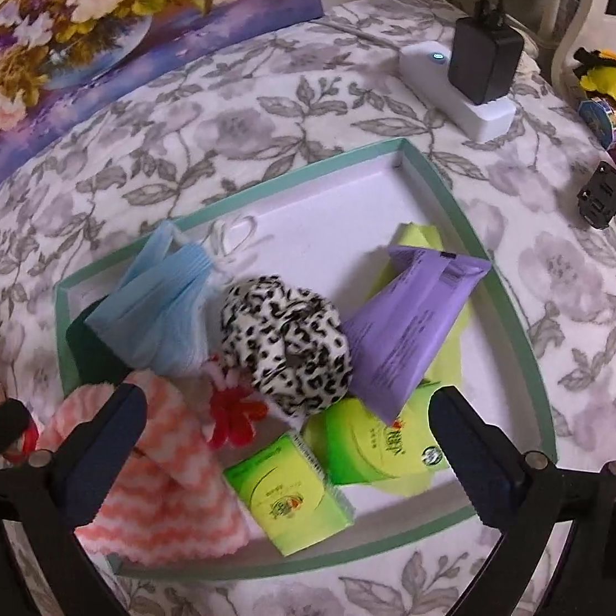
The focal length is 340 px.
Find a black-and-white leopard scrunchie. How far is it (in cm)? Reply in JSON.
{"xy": [283, 332], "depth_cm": 15.8}
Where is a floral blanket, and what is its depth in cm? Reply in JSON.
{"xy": [261, 108], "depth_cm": 27.9}
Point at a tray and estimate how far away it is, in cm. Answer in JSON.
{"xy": [329, 218], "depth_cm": 22.6}
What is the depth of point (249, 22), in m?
0.31
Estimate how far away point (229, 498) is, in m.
0.15
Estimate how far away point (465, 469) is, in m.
0.08
